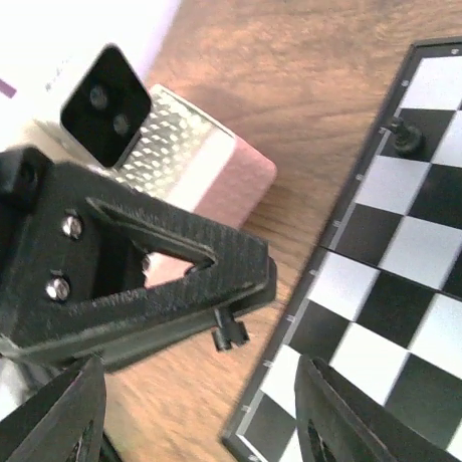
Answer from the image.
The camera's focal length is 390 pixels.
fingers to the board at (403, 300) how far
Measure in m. About 0.150m.
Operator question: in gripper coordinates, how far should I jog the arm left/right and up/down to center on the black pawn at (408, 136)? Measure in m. Right: 0.119m, up: 0.032m.
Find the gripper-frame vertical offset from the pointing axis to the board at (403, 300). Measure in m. Down: 0.041m.
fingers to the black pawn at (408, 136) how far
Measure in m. About 0.199m.
